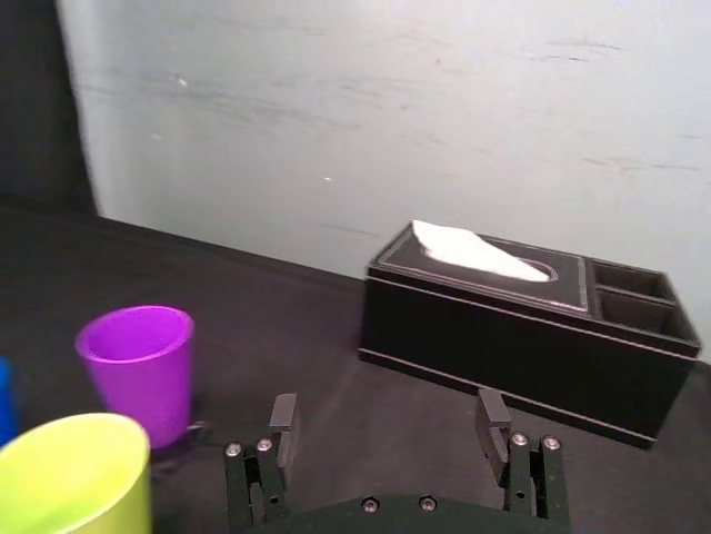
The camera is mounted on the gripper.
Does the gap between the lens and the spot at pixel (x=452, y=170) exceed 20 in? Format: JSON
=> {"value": true}
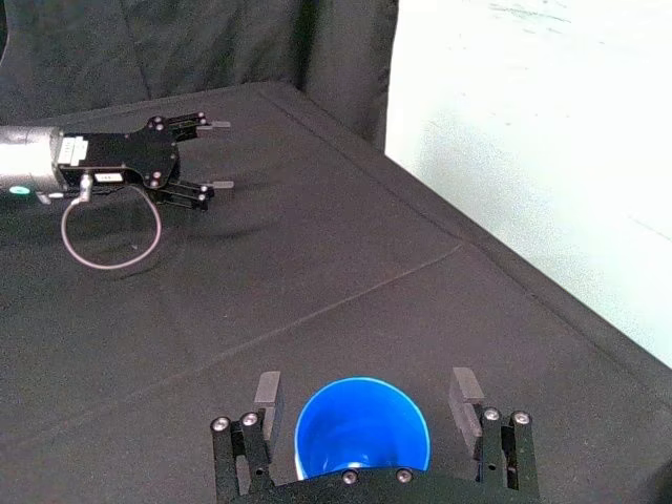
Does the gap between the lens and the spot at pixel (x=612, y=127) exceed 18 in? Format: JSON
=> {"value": true}
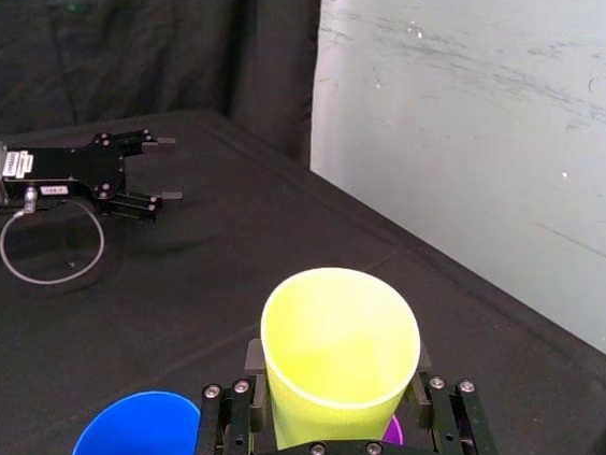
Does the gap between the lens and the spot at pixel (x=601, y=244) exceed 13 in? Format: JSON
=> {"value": true}
